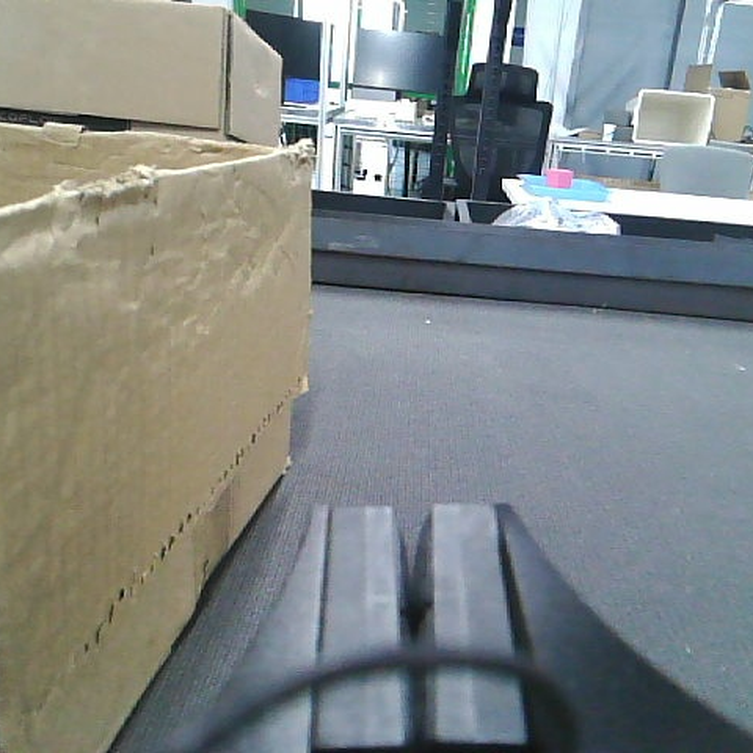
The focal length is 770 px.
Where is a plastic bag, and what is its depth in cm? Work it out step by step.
Position in the image: (520, 212)
Opposite edges: (507, 210), (611, 220)
Size in the image = sqrt((611 - 507)^2 + (220 - 210)^2) = 104 px
Actual size: about 23.1 cm
Distance = focal length * actual size / size in the image = 770 * 23.1 / 104 = 171.0 cm
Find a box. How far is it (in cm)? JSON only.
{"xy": [107, 330], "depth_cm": 22.4}
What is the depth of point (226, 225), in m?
0.317
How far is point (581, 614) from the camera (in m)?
0.083
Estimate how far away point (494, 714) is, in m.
0.070
